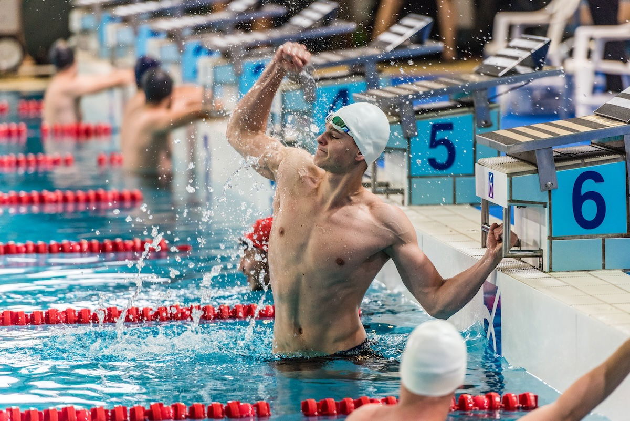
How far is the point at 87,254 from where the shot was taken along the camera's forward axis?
41.4 feet

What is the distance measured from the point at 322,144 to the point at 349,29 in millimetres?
8787

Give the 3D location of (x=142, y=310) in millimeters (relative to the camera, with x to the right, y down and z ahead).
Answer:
(-886, 515, 9727)

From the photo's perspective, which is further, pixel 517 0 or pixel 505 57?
pixel 517 0

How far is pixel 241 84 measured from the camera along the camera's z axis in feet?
53.8

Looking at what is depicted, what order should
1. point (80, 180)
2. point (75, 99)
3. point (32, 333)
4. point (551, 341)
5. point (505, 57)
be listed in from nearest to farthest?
1. point (551, 341)
2. point (32, 333)
3. point (505, 57)
4. point (80, 180)
5. point (75, 99)

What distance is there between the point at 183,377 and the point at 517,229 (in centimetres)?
192

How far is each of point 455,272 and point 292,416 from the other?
2535 mm

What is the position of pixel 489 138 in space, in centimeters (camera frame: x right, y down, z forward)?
(77, -32, 834)

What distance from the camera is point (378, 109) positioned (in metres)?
7.43

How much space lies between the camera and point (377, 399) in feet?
23.1

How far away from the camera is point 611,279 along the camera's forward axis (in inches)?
312

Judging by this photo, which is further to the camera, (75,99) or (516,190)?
(75,99)

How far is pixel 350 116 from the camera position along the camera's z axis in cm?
719

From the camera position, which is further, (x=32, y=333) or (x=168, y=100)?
(x=168, y=100)

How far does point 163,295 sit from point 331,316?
314 cm

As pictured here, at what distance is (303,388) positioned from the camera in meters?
7.34

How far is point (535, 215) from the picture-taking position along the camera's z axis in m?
8.23

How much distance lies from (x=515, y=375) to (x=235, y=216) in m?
7.27

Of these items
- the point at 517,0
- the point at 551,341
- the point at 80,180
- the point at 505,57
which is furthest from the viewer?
the point at 517,0

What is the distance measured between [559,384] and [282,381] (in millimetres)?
1083

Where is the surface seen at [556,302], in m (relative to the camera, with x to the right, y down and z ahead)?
(0.93, 0.35, 7.28)

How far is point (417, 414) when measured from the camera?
13.2 ft
